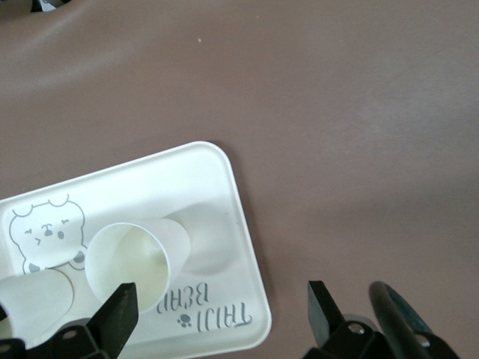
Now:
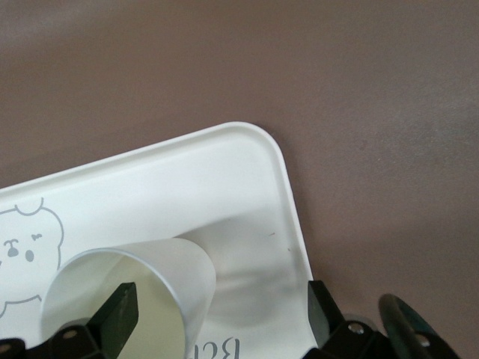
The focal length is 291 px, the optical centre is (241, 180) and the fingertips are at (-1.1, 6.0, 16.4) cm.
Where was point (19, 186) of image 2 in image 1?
[50, 187]
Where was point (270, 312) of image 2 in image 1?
[227, 264]
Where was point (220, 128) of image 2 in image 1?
[189, 145]
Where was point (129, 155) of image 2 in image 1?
[127, 164]
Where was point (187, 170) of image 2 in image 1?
[168, 173]
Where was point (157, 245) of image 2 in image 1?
[150, 221]
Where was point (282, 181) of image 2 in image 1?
[230, 180]
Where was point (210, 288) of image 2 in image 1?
[187, 250]
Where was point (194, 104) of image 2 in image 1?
[171, 128]
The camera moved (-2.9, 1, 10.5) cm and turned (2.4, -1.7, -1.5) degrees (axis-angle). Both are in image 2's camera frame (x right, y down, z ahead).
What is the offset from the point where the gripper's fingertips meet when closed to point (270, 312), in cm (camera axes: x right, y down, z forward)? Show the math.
In image 1: (227, 264)
Lens distortion: small
With the camera's turn undone = (227, 264) rotated by (-2.4, 1.7, 1.5) degrees = (233, 277)
Disparity in x = 233 - 270 = -37 px
Pixels from centre = 233 - 241 = -8 px
Depth = (focal length * move right - pixels from centre * move ahead) / disparity = (291 * (-2.9) - (-8) * 10.5) / (-37) = (-843.9 - (-84)) / (-37) = -759.9 / (-37) = 20.5 cm
Right of the camera = (x - centre x) * depth / focal length = (270 - 241) * 20.5 / 291 = 2.0 cm
Down from the camera = (y - centre y) * depth / focal length = (312 - 180) * 20.5 / 291 = 9.3 cm
From the fingertips = (right, down, depth) - fingertips = (2.0, 9.3, 20.5) - (-1.1, 6.0, 16.4) = (3.1, 3.3, 4.1) cm
Is that point where the fingertips would close? no
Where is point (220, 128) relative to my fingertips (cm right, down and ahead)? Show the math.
In image 1: (189, 145)
Lens distortion: small
With the camera's turn undone = (189, 145) rotated by (-2.4, 1.7, 1.5) degrees = (199, 156)
Disparity in y = 156 - 128 = 28 px
Pixels from centre = 156 - 180 = -24 px
Depth = (focal length * move down - pixels from centre * move ahead) / disparity = (291 * 1 - (-24) * 10.5) / 28 = (291 - (-252)) / 28 = 543 / 28 = 19.4 cm
Right of the camera = (x - centre x) * depth / focal length = (220 - 241) * 19.4 / 291 = -1.4 cm
Down from the camera = (y - centre y) * depth / focal length = (128 - 180) * 19.4 / 291 = -3.5 cm
From the fingertips = (right, down, depth) - fingertips = (-1.4, -3.5, 19.4) - (-1.1, 6.0, 16.4) = (-0.3, -9.5, 3.0) cm
Is that point where the fingertips would close? no
